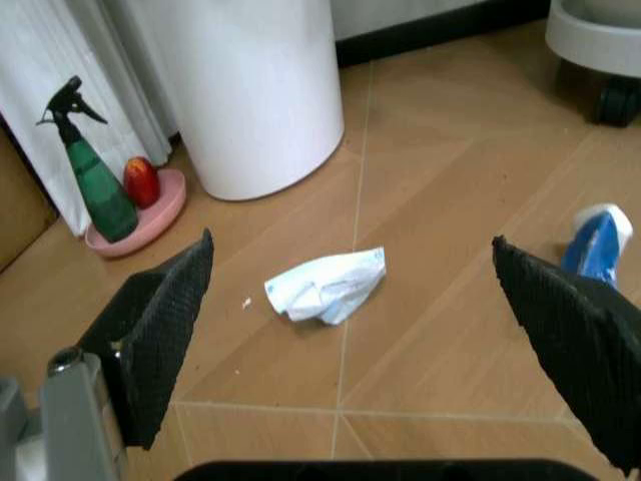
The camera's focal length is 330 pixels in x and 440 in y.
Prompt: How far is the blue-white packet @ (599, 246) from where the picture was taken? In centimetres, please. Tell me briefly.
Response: The depth of the blue-white packet @ (599, 246) is 32.3 centimetres.

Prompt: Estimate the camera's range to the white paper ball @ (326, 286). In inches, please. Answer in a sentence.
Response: The white paper ball @ (326, 286) is at a depth of 16.7 inches.

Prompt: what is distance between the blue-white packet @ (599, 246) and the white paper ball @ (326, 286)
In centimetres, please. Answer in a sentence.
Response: The vector from the blue-white packet @ (599, 246) to the white paper ball @ (326, 286) has a length of 29.3 centimetres.

